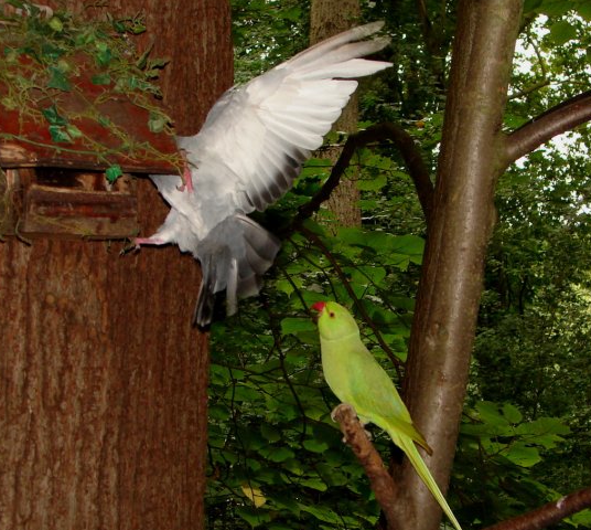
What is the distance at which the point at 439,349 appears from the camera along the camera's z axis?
2.14m

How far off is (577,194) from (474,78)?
46.2ft

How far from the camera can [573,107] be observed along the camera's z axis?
2.15 meters

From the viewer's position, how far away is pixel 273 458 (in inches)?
142

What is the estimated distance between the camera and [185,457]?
7.62 ft

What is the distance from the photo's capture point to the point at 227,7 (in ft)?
8.31

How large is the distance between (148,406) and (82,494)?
280 millimetres

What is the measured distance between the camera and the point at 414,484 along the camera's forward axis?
2.15m

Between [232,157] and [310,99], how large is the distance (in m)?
0.28

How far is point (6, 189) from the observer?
1974mm

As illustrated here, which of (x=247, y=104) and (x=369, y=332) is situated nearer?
(x=247, y=104)

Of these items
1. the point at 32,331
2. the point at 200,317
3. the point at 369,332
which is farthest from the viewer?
the point at 369,332

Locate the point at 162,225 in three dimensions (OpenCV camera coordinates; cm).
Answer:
(-37, -11, 230)

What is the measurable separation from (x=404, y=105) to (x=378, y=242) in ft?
35.8

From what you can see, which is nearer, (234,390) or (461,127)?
(461,127)

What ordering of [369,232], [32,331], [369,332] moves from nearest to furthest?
[32,331], [369,232], [369,332]

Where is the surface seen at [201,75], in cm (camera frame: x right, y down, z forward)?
(-27, -55, 242)

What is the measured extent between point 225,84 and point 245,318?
96.7 inches

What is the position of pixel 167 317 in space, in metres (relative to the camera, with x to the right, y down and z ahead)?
(-0.36, 0.14, 2.29)

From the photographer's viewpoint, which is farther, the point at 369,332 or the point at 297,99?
the point at 369,332

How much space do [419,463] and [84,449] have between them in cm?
83

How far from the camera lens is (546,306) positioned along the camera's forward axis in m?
14.4

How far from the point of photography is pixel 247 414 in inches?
229
